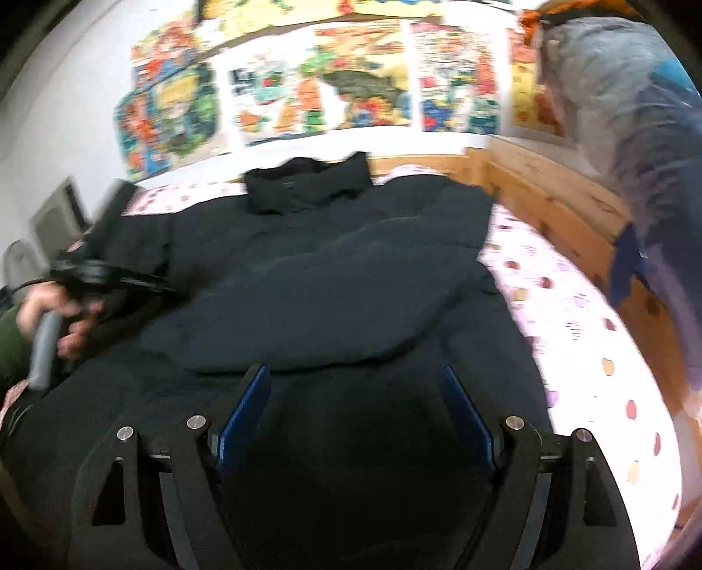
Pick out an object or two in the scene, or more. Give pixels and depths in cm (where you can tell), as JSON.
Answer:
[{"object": "large dark padded jacket", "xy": [325, 281], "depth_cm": 18.8}, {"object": "pink-and-white spotted sheet", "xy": [579, 333], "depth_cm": 17.3}, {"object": "white wall", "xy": [53, 101]}, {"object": "bed", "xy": [584, 211]}]

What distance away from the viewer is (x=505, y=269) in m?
0.265

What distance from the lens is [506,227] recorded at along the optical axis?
0.329 m

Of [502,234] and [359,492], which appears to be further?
[502,234]

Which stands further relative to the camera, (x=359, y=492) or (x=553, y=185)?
(x=553, y=185)

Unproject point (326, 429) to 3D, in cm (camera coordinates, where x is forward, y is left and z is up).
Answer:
(14.3, 1.6, -7.7)

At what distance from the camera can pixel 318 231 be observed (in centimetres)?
38.6

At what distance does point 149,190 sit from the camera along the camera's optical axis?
479mm

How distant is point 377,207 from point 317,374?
0.272 m

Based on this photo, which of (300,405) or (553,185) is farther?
(553,185)

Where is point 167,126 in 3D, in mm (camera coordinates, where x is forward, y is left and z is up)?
(629, 641, 585)

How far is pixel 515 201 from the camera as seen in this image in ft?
1.727

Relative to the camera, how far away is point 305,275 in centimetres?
19.1

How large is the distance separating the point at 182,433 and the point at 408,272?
6.69 inches

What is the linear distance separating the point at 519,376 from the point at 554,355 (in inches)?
2.01

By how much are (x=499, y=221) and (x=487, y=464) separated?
0.373 m

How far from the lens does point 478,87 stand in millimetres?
559

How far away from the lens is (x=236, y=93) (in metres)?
0.591
